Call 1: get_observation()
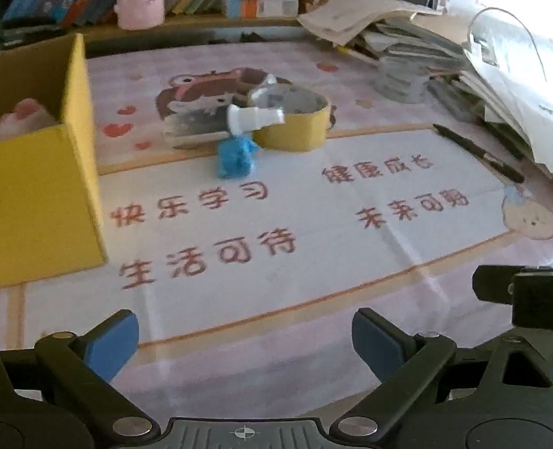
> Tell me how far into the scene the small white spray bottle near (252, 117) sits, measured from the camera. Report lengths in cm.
34.3
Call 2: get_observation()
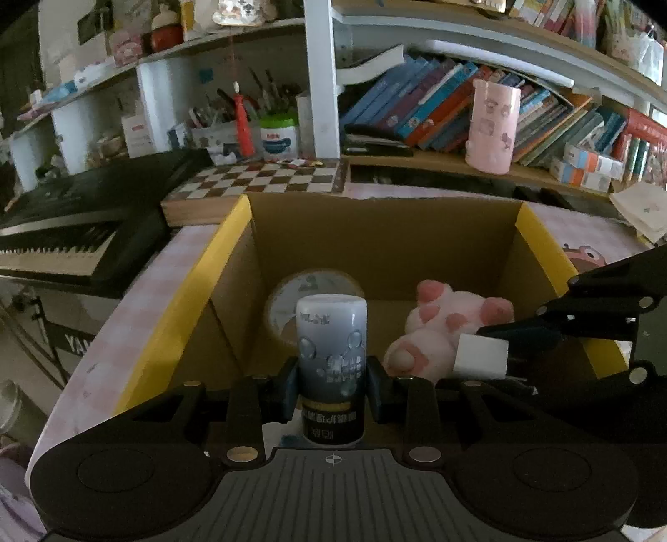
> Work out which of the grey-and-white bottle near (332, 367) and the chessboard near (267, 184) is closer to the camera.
grey-and-white bottle
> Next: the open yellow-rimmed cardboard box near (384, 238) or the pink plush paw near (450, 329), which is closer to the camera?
pink plush paw
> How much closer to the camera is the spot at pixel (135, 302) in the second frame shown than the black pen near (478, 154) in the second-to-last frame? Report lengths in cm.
11.5
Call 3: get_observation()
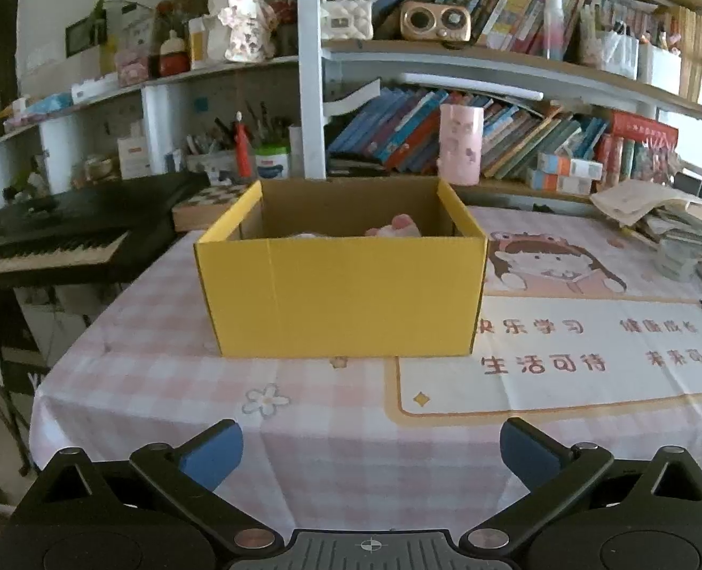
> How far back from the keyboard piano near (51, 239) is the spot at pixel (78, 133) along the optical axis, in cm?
27.3
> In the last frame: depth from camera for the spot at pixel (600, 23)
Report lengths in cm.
56.6
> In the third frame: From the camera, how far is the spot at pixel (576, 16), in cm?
61.2
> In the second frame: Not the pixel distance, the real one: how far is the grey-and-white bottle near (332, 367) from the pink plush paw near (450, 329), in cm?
9.6
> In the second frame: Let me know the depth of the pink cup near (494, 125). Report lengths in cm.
41.2
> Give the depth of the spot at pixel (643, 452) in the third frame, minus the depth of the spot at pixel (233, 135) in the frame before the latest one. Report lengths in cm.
-36.1
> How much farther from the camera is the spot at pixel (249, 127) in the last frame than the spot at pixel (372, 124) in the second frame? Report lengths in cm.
41.5
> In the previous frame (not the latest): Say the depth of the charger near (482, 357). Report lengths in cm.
14.3
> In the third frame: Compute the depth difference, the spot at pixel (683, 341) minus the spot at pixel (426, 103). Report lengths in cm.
-41.1
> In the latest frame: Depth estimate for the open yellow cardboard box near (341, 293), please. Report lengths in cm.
32.1
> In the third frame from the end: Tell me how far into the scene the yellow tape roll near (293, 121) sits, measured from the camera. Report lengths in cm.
36.6
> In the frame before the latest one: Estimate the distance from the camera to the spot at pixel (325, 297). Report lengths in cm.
13.6
